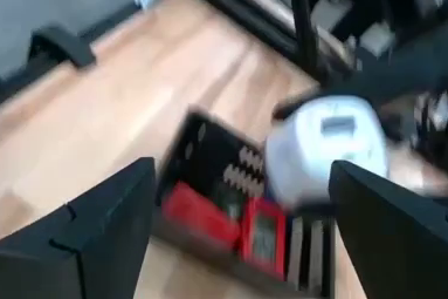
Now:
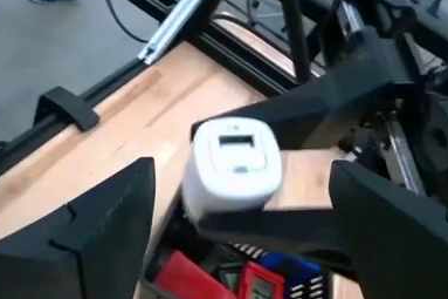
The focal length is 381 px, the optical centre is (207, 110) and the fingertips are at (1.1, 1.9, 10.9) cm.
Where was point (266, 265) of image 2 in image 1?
[269, 201]
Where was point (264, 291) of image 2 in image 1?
[267, 224]
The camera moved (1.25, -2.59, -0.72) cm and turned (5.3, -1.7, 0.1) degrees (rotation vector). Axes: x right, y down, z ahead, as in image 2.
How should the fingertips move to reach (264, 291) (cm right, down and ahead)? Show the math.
In image 1: (267, 224)
Lens distortion: small
With the camera's turn undone = (267, 224) rotated by (-5.3, 1.7, -0.1) degrees = (281, 264)
Parallax in y = 264 - 291 = -27 px
Pixels from centre = 264 - 110 = 154 px
Depth = (focal length · move down - pixels from centre · move ahead) / parallax = (381 · (-2.59) - 154 · (-0.72)) / (-27) = (-986.79 - (-110.88)) / (-27) = -875.91 / (-27) = 32.4 cm
Right of the camera = (x - centre x) · depth / focal length = (264 - 207) · 32.4 / 381 = 4.8 cm
Down from the camera = (y - centre y) · depth / focal length = (291 - 110) · 32.4 / 381 = 15.4 cm
From the fingertips = (right, down, depth) - fingertips = (4.8, 15.4, 32.4) - (1.1, 1.9, 10.9) = (3.7, 13.5, 21.5) cm
Would closing now pinch that exact spot? no
